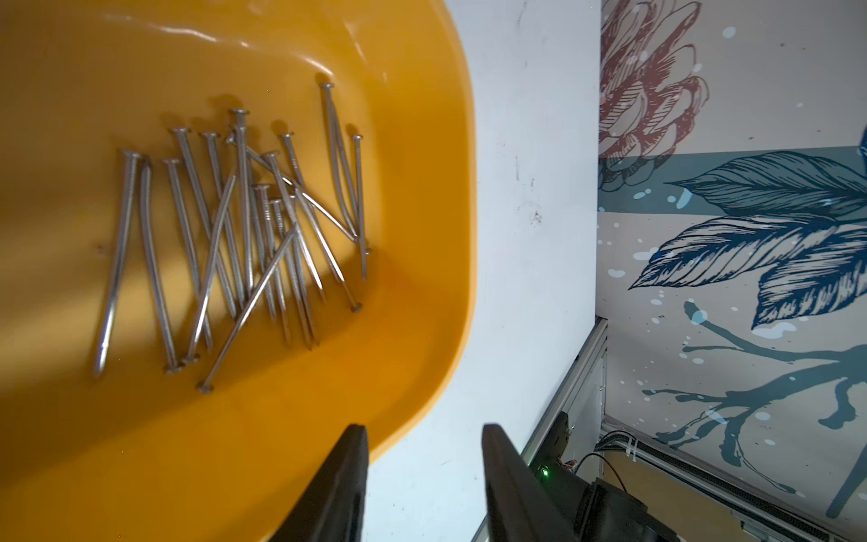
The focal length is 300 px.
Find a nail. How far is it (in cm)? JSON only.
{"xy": [133, 156], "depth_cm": 10.2}
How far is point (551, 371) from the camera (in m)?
0.437
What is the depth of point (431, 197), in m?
0.145
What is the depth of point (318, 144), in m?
0.146
